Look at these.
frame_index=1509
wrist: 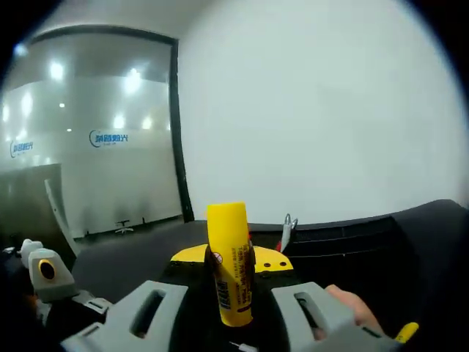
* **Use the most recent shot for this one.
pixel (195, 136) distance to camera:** 0.834 metres
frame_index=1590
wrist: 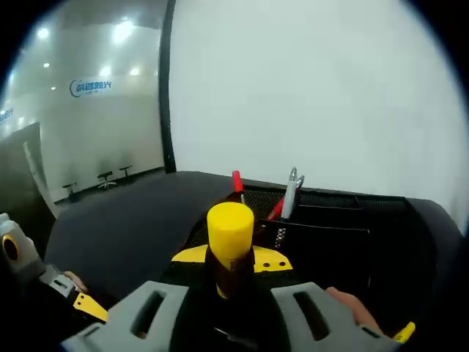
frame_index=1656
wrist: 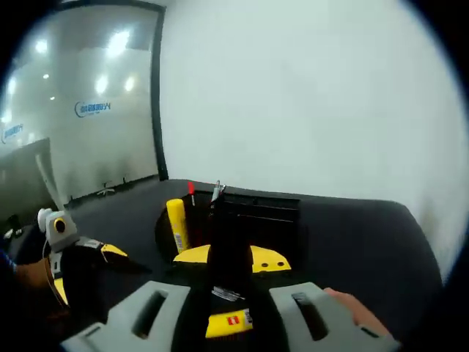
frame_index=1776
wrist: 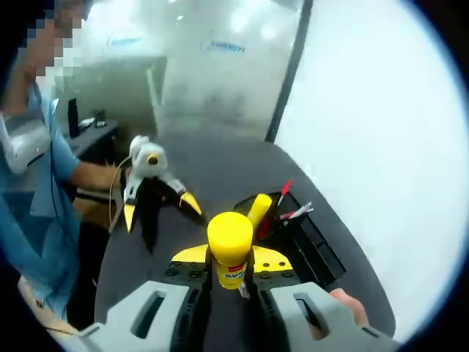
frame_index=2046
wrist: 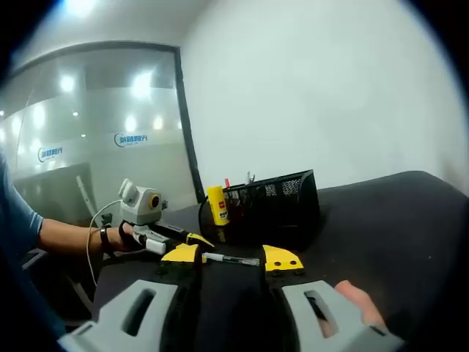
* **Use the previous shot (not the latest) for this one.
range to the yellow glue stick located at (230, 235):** 0.093 metres
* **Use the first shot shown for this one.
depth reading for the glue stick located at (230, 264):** 0.096 metres
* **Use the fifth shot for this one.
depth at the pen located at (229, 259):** 0.209 metres
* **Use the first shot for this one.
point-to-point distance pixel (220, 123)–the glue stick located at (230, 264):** 0.670 metres
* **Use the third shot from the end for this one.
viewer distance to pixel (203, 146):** 0.731 metres
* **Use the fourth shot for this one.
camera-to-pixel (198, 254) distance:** 0.087 metres
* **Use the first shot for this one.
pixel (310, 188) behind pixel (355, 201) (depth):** 0.102 metres
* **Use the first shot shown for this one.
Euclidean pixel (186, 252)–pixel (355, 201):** 0.480 metres
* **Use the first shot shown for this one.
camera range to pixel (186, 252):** 0.091 metres
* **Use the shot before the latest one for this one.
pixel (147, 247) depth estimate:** 0.248 metres
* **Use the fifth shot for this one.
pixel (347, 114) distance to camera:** 0.401 metres
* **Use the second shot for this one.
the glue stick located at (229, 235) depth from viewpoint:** 0.086 metres
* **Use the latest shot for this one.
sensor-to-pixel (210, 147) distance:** 0.990 metres
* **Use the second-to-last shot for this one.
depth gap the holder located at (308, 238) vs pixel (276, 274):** 0.167 metres
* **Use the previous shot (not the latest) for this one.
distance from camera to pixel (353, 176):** 0.433 metres
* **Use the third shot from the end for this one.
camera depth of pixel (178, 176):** 0.930 metres
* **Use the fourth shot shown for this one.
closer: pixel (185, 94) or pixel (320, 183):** pixel (320, 183)
